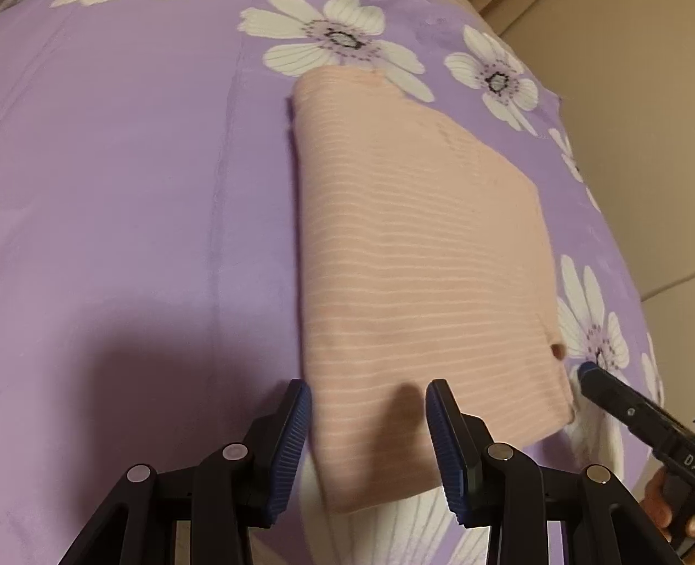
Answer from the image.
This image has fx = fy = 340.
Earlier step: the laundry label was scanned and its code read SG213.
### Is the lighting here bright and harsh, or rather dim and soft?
Rather dim and soft

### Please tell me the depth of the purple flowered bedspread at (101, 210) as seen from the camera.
Approx. 11.8 cm

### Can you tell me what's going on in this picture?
A black two-fingered gripper is held over a folded pink striped cloth lying on a purple cover with white flowers, with part of another gripper and a hand at the right edge.

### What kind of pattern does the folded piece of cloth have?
Thin, pale stripes

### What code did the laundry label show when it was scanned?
SG213

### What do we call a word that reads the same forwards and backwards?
It is called a palindrome.

